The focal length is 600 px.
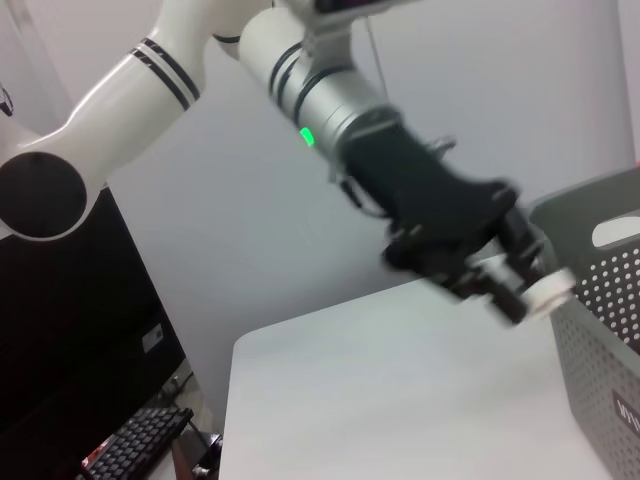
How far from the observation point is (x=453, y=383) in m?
0.627

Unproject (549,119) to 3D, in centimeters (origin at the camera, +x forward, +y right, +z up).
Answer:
(84.0, 30.7, 17.1)

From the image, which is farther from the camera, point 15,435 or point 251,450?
point 15,435

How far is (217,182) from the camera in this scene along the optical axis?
33.98 inches

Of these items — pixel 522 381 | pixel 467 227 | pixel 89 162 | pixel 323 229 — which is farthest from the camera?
pixel 323 229

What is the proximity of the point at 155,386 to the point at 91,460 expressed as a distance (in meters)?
0.168

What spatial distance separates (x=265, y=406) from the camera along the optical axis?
2.281 ft

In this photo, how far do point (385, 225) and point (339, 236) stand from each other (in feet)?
0.229

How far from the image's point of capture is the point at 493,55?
805mm

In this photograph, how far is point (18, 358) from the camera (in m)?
0.805

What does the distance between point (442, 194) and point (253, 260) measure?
53.7 centimetres

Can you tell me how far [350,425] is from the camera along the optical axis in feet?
2.025

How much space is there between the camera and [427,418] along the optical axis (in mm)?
591

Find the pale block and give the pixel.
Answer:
(549, 290)

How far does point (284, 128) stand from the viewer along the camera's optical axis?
0.836 meters

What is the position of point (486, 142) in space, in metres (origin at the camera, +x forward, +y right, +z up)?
(0.855, 0.225, 0.142)

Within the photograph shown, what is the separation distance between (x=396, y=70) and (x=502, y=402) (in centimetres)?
45.3

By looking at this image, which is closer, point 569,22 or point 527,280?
point 527,280
